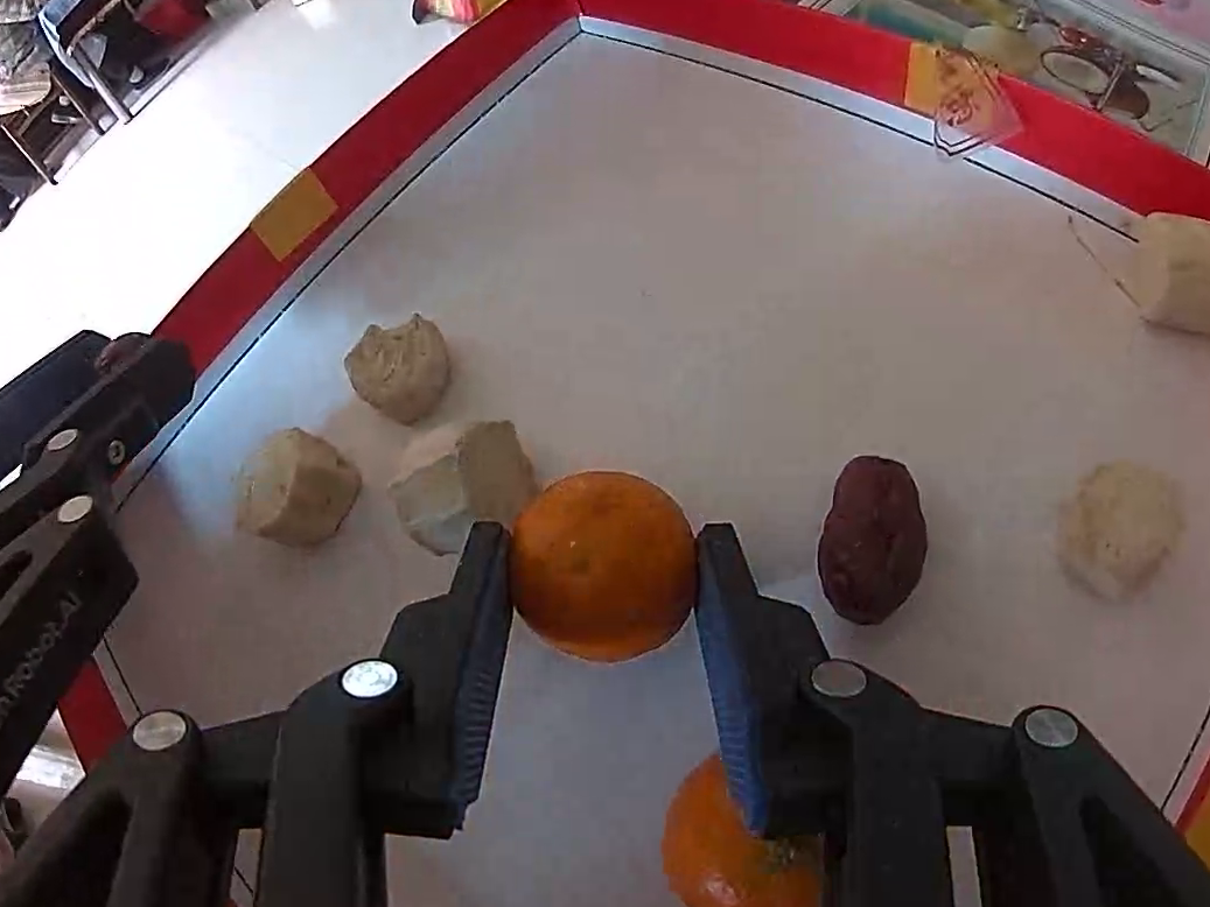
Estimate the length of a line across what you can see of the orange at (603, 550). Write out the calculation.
Real span ≈ 3.2 cm
Edge pixels: (603, 471), (603, 662)
Span in the image = 662 - 471 = 191 px
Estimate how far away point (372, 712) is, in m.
0.07
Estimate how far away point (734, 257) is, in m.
0.17
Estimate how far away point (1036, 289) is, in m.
0.14
